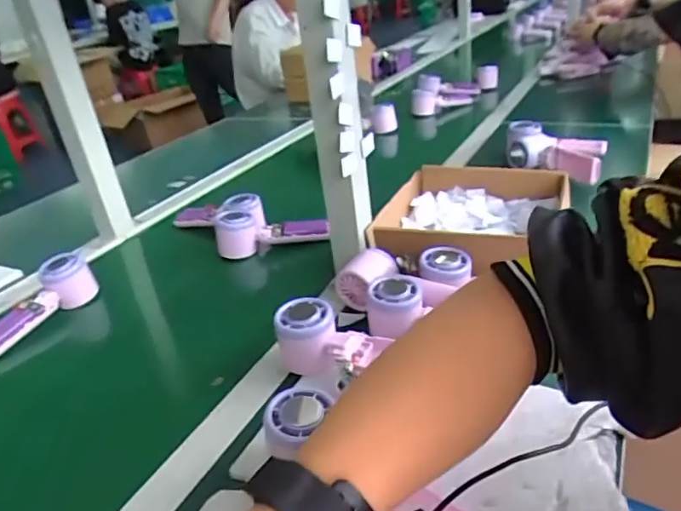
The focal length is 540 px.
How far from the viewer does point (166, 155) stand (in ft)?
5.242

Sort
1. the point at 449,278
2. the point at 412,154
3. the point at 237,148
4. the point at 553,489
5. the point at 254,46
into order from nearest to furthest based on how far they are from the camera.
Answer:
the point at 553,489
the point at 449,278
the point at 412,154
the point at 237,148
the point at 254,46

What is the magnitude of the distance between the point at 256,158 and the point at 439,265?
70.3cm

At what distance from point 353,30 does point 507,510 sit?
0.464 m

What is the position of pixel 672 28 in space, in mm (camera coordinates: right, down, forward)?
(764, -522, 1232)

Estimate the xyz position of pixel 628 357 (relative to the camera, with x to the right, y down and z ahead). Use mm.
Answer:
(134, 47, 250)

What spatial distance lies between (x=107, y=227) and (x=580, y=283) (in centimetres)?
76.1

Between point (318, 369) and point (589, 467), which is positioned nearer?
point (589, 467)

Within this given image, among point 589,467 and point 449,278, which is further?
point 449,278

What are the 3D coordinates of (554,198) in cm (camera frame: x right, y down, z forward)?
(28.8, -7.7, 72.4)

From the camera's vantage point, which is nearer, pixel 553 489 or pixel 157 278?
pixel 553 489

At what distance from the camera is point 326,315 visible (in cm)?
50.7

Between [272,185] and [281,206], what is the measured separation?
71 millimetres

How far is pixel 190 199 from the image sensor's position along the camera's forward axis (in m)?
1.002

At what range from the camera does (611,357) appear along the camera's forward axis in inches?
10.12

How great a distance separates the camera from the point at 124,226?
86.9 centimetres

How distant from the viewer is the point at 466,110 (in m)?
1.454

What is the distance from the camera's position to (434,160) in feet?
4.858

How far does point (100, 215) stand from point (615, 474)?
0.772 meters

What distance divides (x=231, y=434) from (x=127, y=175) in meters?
1.364

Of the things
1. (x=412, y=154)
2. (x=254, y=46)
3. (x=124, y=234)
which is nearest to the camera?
(x=124, y=234)

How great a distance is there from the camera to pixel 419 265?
1.910ft

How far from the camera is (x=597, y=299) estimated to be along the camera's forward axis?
25.7 cm
